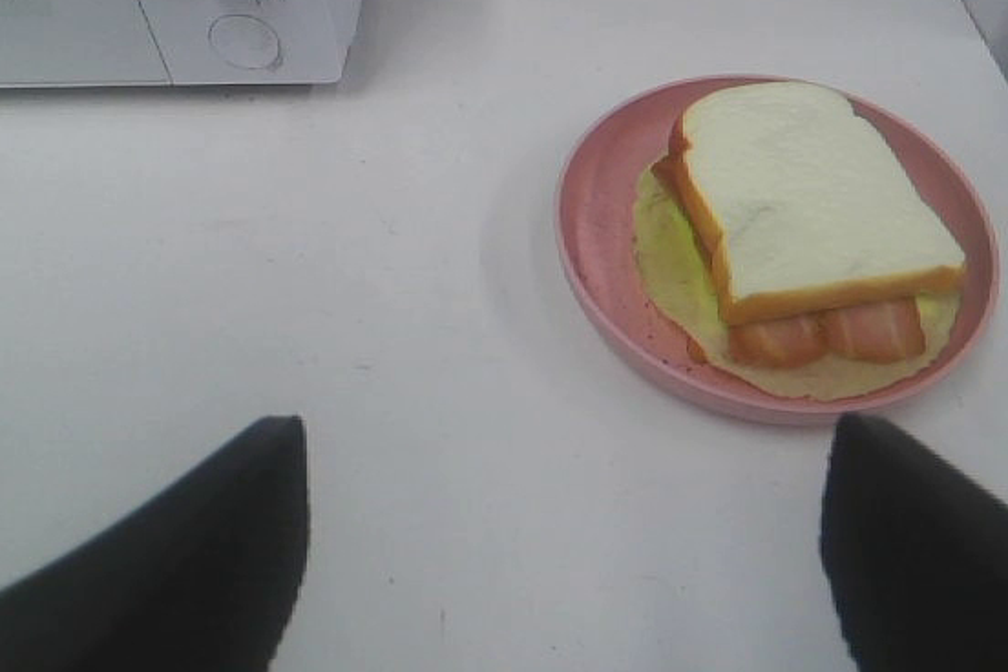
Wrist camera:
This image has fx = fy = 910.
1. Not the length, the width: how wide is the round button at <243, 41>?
approximately 1.4 inches
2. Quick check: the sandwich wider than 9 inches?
nope
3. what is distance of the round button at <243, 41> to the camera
approximately 19.0 inches
